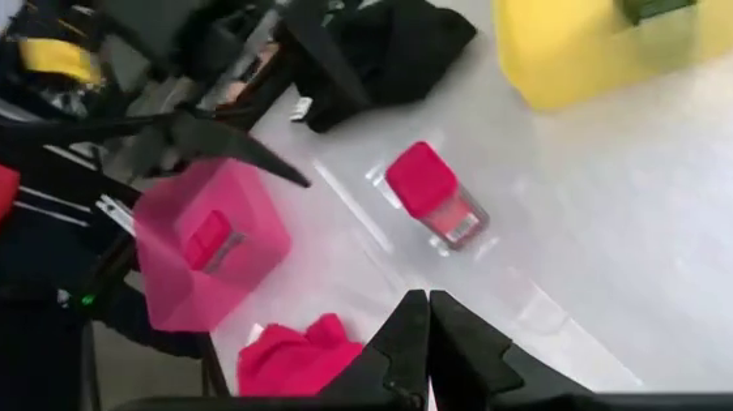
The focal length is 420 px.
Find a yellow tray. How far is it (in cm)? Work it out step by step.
Pixel: (575, 52)
Edge pixels: (499, 54), (716, 54)
Span in the image = 716 − 499 = 217 px
Physical span ≈ 17.0 cm
Depth = focal length × physical span ÷ span in the image = 420 × 17.0 ÷ 217 = 32.9 cm
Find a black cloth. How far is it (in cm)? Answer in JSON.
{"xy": [401, 38], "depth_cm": 45.1}
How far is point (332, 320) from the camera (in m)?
0.416
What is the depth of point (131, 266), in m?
0.714
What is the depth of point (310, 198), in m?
0.536
